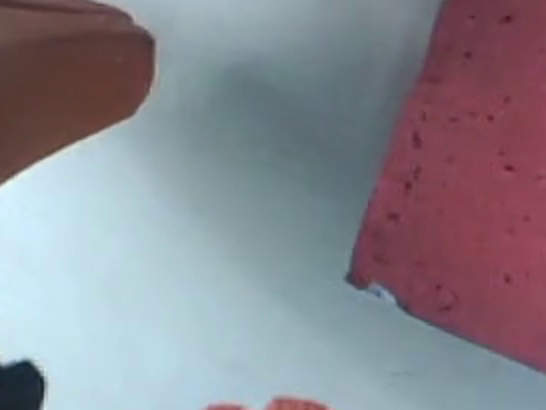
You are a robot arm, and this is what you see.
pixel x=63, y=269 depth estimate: 10.4in
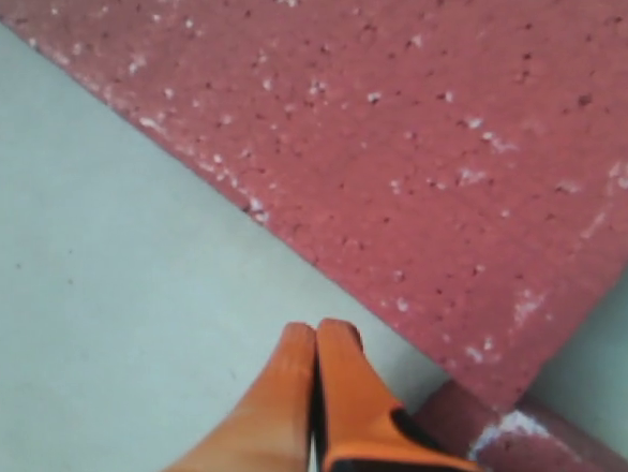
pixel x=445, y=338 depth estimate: 4.3in
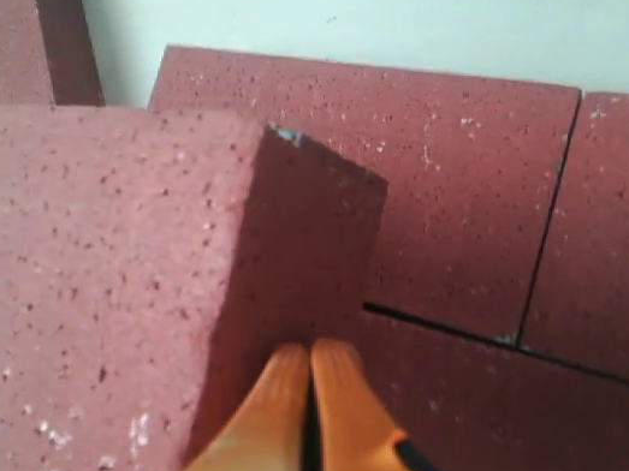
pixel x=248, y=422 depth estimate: 3.3in
